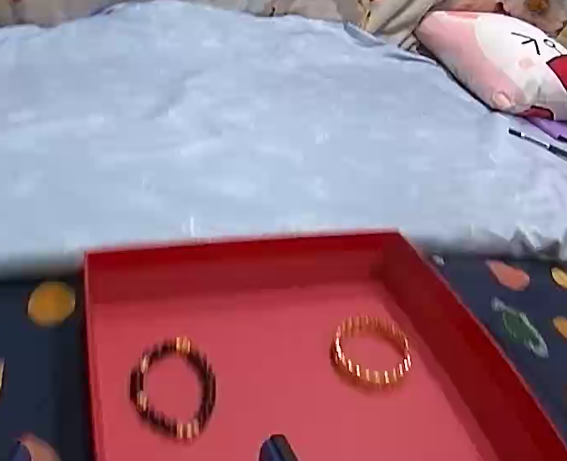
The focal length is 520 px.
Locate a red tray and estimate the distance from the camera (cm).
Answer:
(468,321), 32.5 cm

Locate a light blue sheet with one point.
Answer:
(184, 138)

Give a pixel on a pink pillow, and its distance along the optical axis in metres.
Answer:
(518, 63), 0.946 metres

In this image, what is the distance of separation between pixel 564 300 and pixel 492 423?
23.2cm

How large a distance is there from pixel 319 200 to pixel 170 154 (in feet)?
0.502

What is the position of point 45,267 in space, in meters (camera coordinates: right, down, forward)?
(-0.171, 0.025, 0.343)

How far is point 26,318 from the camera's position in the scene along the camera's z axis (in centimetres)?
32.4

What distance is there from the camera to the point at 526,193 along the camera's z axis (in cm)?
59.8

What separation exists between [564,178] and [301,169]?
463 millimetres

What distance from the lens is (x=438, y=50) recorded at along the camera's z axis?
110.2 centimetres

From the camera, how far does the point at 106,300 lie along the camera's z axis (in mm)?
336

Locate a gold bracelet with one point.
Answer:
(372, 353)

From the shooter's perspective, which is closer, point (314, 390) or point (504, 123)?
point (314, 390)

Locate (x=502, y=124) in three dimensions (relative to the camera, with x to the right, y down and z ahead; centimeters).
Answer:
(40.5, -19.8, 86.5)

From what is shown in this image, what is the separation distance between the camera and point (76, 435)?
9.84 inches

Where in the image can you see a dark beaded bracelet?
[174,388]

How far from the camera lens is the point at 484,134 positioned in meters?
0.782

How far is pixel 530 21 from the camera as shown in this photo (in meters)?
1.169

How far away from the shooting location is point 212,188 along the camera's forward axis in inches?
17.68

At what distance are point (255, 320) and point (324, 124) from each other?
0.364 m

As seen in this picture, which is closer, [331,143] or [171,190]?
[171,190]

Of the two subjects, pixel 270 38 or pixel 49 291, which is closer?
pixel 49 291
